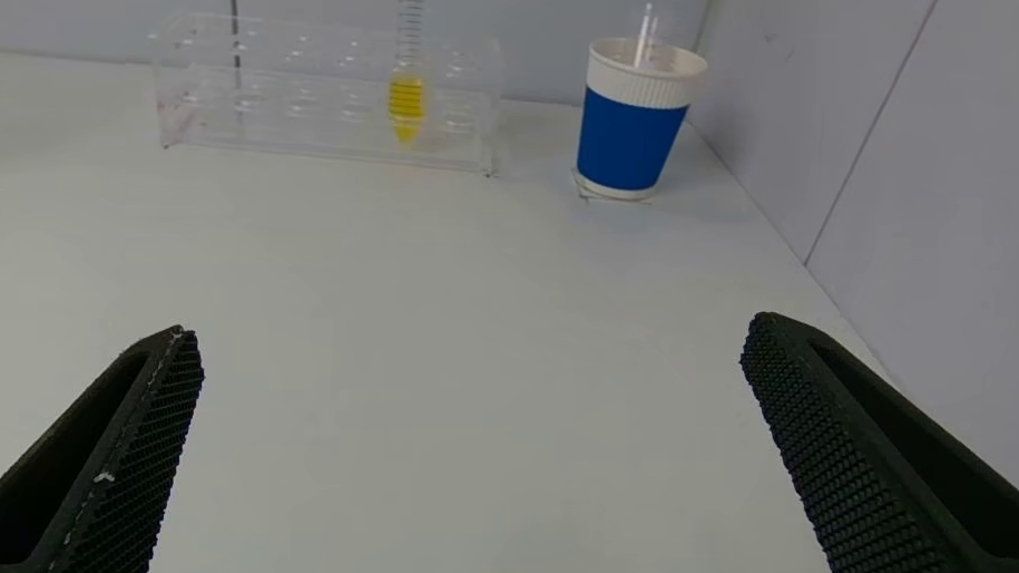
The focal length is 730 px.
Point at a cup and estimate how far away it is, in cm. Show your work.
Pixel: (636, 97)
Opposite edges: (630, 199), (648, 60)
Span in pixels = sqrt((648 - 630)**2 + (199 - 60)**2) = 140 px
Real span ~ 9.2 cm
Depth = focal length * real span / span in pixels = 730 * 9.2 / 140 = 48.0 cm
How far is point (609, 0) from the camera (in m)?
0.61
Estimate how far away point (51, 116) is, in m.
0.53
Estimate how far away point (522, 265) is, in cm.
42.9
